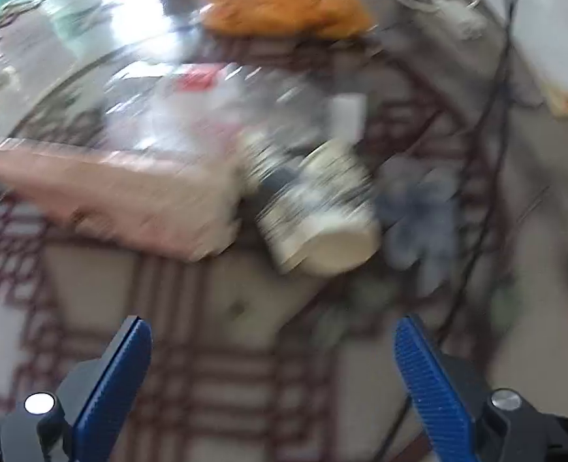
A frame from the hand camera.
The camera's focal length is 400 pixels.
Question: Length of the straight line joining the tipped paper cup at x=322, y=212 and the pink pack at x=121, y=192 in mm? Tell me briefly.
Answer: roughly 111 millimetres

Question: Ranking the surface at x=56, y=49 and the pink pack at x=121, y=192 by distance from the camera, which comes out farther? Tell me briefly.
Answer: It would be the surface at x=56, y=49.

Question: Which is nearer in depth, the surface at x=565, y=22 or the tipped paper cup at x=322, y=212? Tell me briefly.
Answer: It looks like the tipped paper cup at x=322, y=212 is nearer.

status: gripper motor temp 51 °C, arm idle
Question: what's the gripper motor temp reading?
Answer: 51 °C

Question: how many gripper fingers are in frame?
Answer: Two gripper fingers are in frame.

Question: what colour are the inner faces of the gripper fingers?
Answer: They're blue.

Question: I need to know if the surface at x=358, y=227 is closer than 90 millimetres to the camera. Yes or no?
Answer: No

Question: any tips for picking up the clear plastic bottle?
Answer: Use a light grip, since thin plastic dents easily and can slip.

